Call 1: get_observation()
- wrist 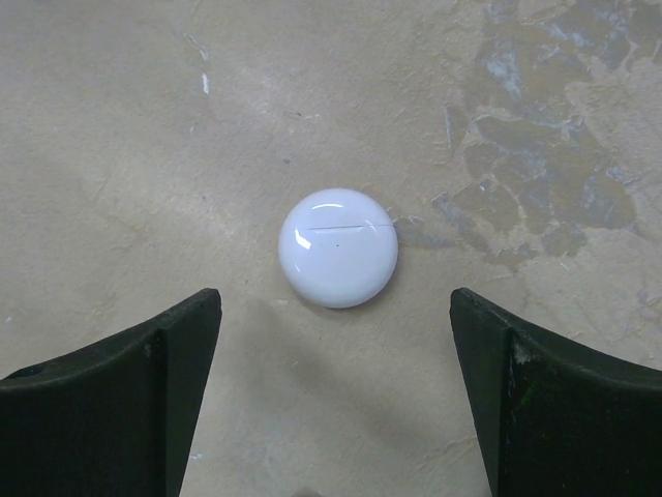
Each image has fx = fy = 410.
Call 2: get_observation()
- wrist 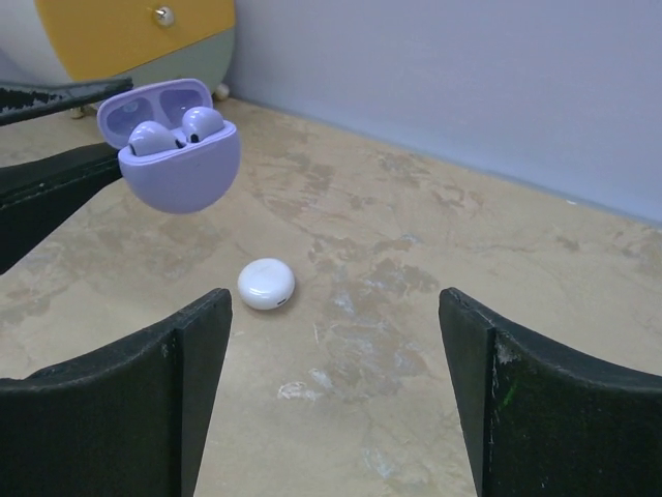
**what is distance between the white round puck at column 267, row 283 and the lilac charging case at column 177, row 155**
8 inches

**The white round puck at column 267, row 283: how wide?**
2 inches

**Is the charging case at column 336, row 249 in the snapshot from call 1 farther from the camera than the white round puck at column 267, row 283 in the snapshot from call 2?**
No

